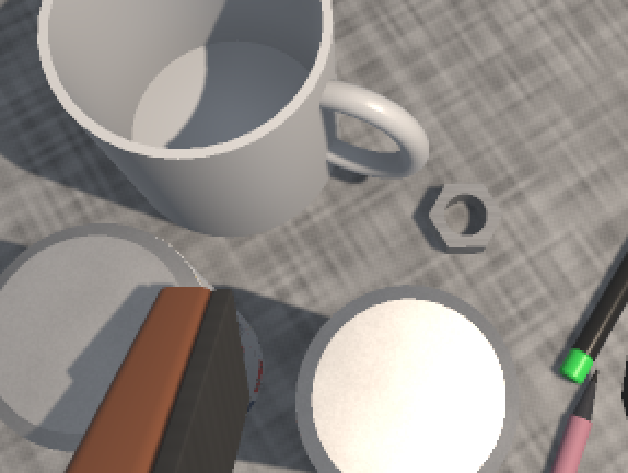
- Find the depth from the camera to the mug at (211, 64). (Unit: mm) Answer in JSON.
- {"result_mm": 363}
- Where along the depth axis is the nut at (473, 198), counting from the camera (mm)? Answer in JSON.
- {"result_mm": 338}
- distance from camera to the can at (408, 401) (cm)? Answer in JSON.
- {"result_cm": 20.2}
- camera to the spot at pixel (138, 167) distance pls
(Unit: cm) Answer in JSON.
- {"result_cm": 26.9}
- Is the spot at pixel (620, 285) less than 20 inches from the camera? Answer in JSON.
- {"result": true}
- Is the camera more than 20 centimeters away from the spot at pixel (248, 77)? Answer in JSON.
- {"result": true}
